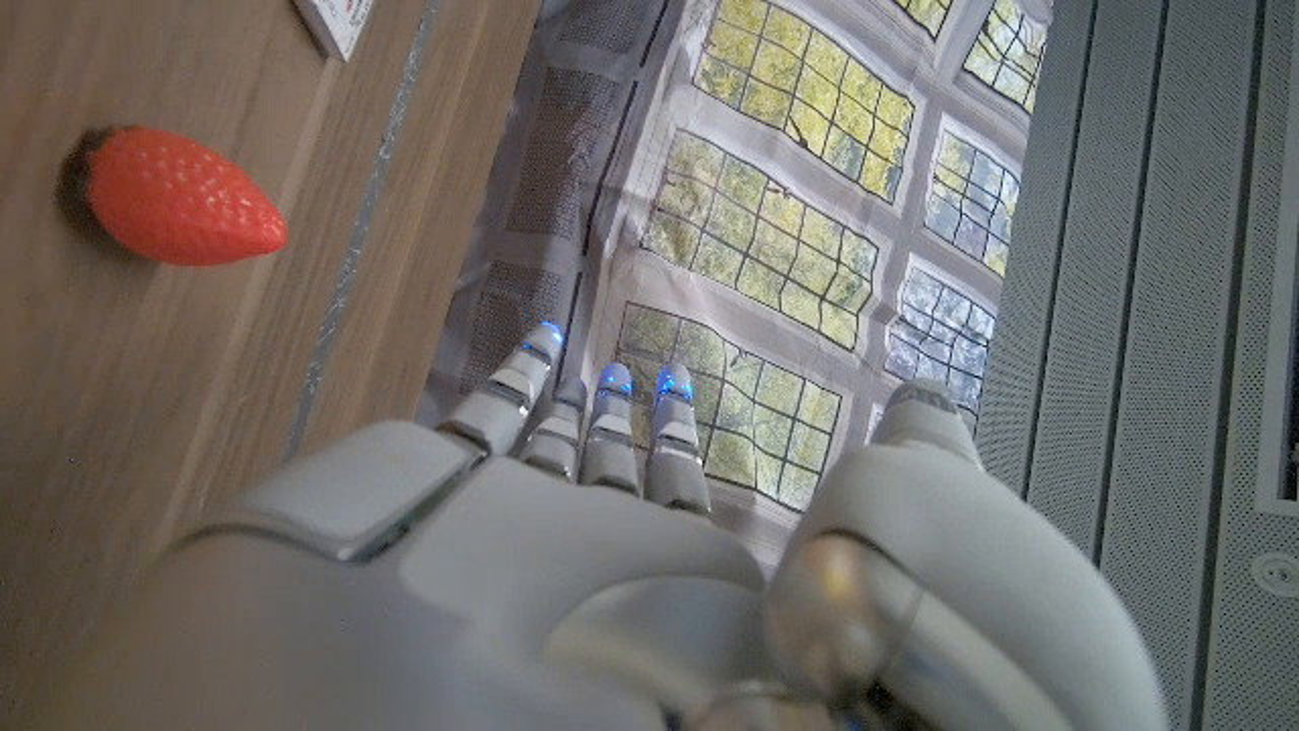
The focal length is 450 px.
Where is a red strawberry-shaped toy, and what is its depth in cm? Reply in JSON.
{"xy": [181, 197], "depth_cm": 14.8}
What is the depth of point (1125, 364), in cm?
115.7
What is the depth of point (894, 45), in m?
0.699
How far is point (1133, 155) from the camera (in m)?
1.259
